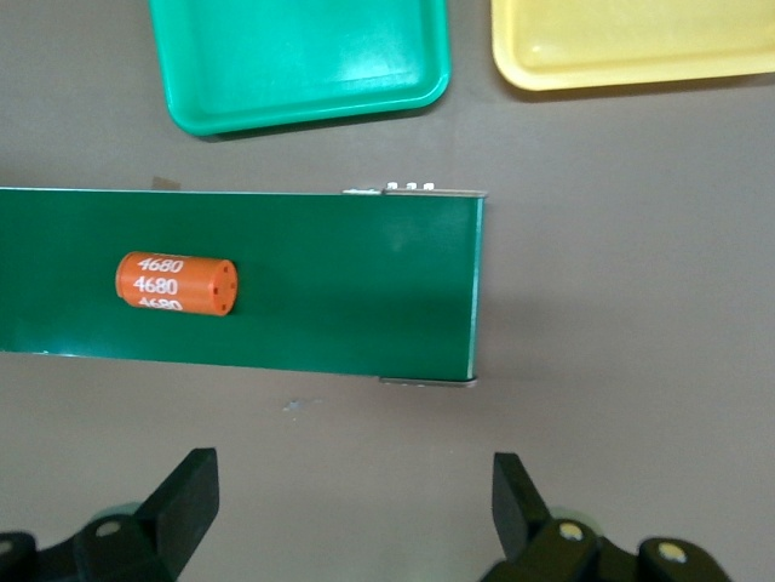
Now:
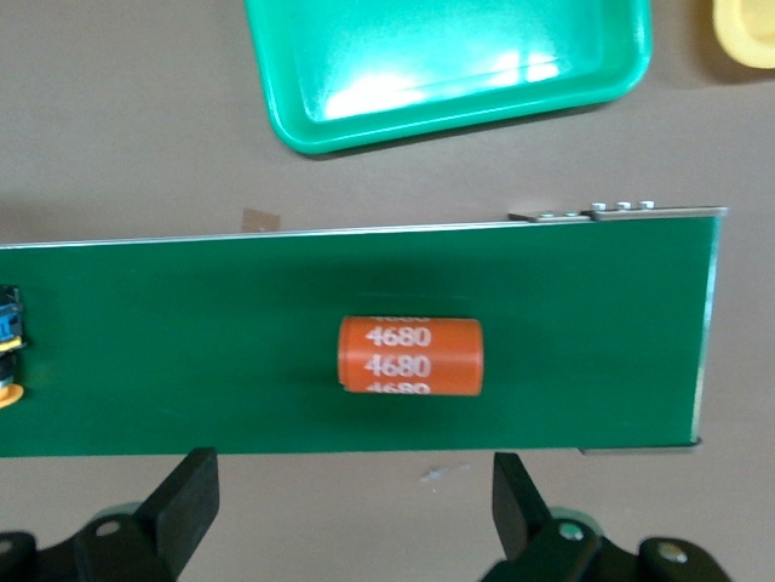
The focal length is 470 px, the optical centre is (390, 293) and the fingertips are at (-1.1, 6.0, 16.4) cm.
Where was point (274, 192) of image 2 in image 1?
[176, 164]
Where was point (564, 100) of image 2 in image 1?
[385, 105]
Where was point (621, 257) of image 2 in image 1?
[401, 224]
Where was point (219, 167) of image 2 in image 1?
[136, 143]
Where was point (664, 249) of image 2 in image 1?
[435, 219]
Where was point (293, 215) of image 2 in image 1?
[190, 183]
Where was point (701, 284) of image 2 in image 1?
[468, 250]
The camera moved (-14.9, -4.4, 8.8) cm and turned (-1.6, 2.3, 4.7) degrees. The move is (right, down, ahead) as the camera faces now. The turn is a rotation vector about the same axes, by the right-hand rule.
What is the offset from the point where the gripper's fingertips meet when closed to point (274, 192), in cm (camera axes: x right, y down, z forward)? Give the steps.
In image 1: (176, 164)
Lens distortion: small
Corrected for the turn = (176, 164) rotated by (1.6, -2.3, -4.7) degrees = (140, 166)
Disparity in x = 140 - 274 = -134 px
Pixels from centre = 140 - 390 = -250 px
Depth = (focal length * move right - pixels from centre * move ahead) / disparity = (470 * (-14.9) - (-250) * 8.8) / (-134) = (-7003 - (-2200)) / (-134) = -4803 / (-134) = 35.8 cm
Right of the camera = (x - centre x) * depth / focal length = (274 - 390) * 35.8 / 470 = -8.8 cm
Down from the camera = (y - centre y) * depth / focal length = (192 - 293) * 35.8 / 470 = -7.7 cm
Offset = (right, down, depth) - fingertips = (-8.8, -7.7, 35.8) - (-1.1, 6.0, 16.4) = (-7.7, -13.7, 19.4) cm
Between the fingers? no
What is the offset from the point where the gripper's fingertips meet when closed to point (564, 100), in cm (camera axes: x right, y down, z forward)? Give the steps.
In image 1: (385, 105)
Lens distortion: small
Corrected for the turn = (385, 105) rotated by (1.6, -2.3, -4.7) degrees = (350, 91)
Disparity in x = 350 - 564 = -214 px
Pixels from centre = 350 - 390 = -40 px
Depth = (focal length * move right - pixels from centre * move ahead) / disparity = (470 * (-14.9) - (-40) * 8.8) / (-214) = (-7003 - (-352)) / (-214) = -6651 / (-214) = 31.1 cm
Right of the camera ≈ 11.6 cm
Down from the camera ≈ -12.9 cm
Offset = (right, down, depth) - fingertips = (11.6, -12.9, 31.1) - (-1.1, 6.0, 16.4) = (12.7, -18.9, 14.7) cm
Between the fingers? no
